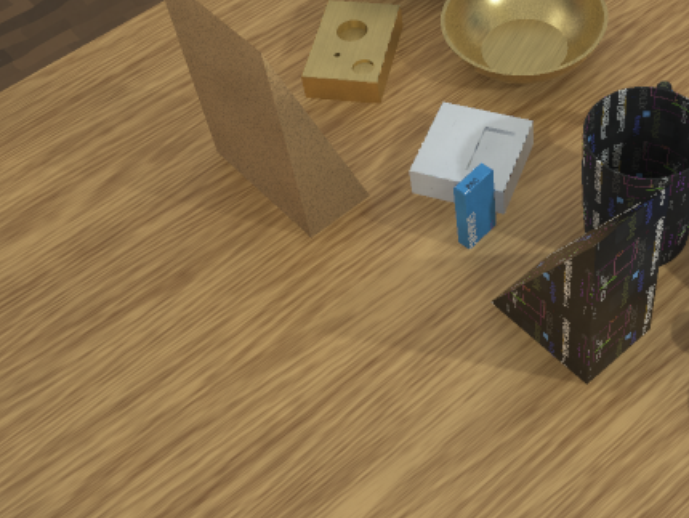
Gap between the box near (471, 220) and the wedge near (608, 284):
40 millimetres
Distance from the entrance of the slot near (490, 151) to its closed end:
4 millimetres
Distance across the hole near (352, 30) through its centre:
24 millimetres
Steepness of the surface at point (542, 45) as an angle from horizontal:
0 degrees
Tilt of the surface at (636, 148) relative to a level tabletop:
87 degrees
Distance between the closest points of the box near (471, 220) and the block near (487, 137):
7 millimetres
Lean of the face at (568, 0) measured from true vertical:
39 degrees
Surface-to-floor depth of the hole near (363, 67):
3 millimetres
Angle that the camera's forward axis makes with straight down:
38 degrees
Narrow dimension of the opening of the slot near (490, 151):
23 millimetres
